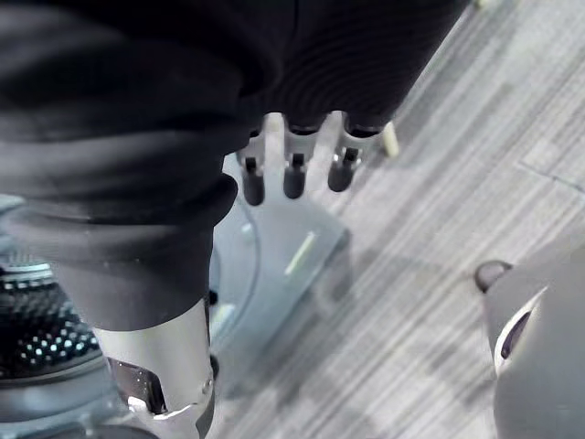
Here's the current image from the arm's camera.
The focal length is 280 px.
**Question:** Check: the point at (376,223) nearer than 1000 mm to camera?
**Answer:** yes

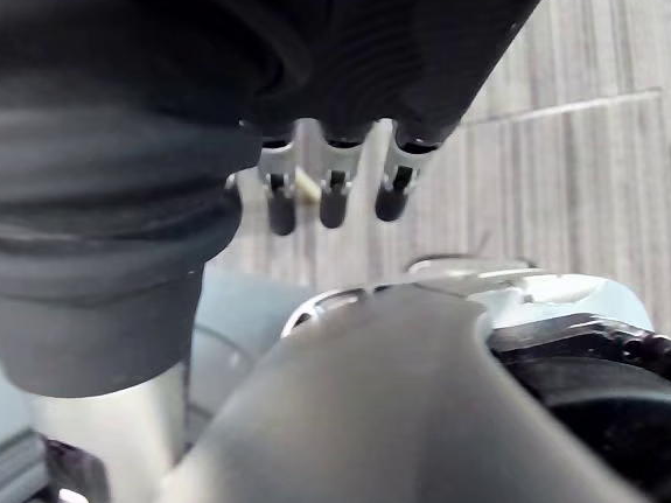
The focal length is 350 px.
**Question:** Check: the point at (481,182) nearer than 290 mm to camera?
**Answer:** no

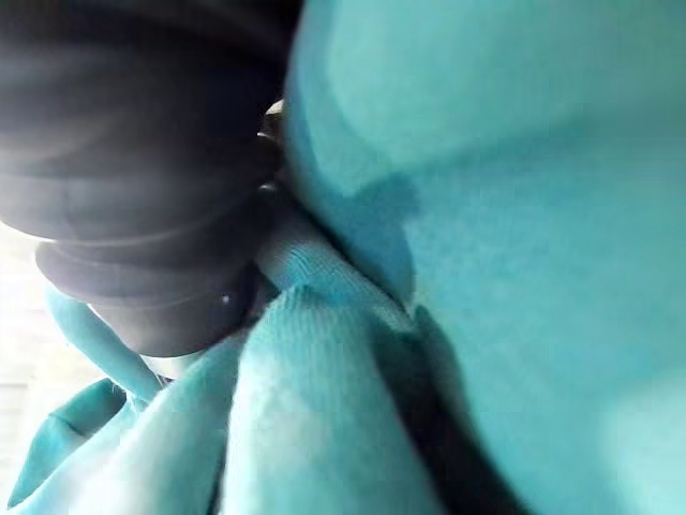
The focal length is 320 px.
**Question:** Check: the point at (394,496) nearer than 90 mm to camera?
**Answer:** yes

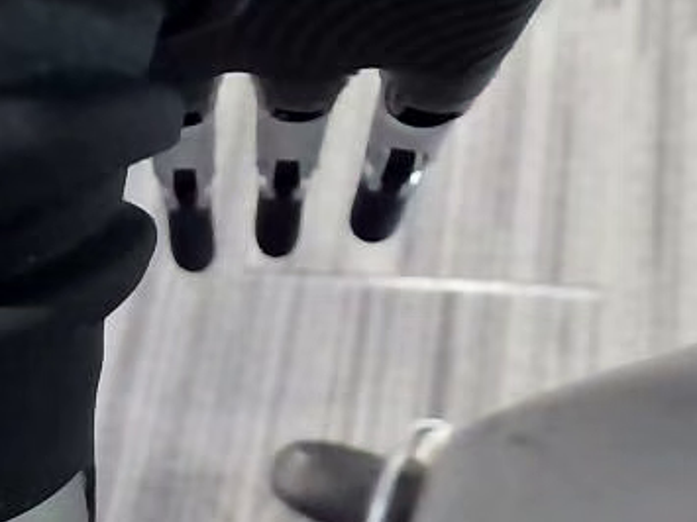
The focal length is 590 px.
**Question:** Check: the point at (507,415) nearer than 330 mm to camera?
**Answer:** yes

